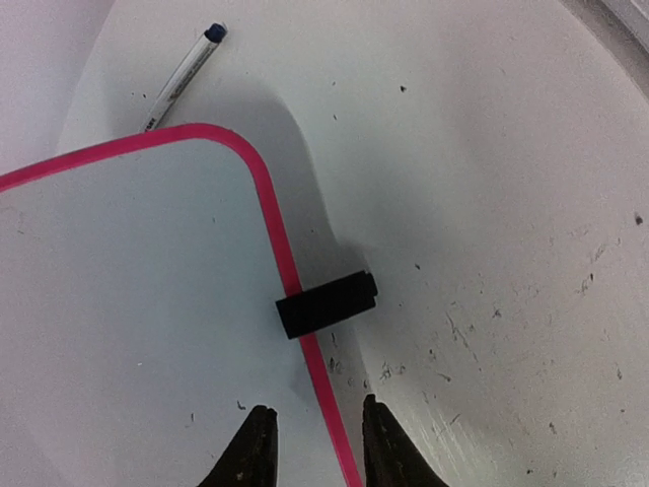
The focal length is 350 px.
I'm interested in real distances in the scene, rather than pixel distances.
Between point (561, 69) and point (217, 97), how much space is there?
0.162 m

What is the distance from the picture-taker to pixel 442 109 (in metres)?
0.108

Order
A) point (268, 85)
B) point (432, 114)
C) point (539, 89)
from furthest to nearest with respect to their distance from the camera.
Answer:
point (268, 85)
point (432, 114)
point (539, 89)

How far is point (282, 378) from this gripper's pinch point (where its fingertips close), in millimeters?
23

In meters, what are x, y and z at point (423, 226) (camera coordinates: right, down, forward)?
(0.037, -0.006, 0.118)

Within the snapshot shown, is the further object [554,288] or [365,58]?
[365,58]

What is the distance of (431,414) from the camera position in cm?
12.0

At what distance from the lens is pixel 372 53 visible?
0.120 meters

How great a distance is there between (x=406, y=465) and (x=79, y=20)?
1.598 feet

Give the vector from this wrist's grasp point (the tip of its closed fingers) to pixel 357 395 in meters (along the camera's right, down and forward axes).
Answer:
(0.015, 0.013, 0.046)

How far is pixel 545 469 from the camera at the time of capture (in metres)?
0.093

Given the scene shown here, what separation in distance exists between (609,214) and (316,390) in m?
0.113

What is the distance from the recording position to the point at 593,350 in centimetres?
8.4

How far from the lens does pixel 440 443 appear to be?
0.118 metres

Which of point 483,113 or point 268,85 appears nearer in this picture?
point 483,113

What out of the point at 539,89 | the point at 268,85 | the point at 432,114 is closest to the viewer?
the point at 539,89

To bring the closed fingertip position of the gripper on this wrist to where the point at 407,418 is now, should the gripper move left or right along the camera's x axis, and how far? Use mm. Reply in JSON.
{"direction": "right", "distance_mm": 34}

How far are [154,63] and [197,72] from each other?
64 millimetres

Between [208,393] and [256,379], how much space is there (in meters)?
0.016

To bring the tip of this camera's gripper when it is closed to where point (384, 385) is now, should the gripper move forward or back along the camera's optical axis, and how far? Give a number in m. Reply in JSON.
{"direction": "forward", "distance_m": 0.037}

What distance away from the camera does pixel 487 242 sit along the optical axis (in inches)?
4.12

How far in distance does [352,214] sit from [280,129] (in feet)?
0.173

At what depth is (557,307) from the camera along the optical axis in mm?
92

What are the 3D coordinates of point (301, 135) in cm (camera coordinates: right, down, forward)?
(-0.6, -4.6, 14.4)

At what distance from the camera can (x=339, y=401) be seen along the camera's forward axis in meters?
0.145

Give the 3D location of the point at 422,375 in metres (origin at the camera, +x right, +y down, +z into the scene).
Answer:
(0.040, 0.050, 0.122)

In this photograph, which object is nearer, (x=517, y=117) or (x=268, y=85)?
(x=517, y=117)
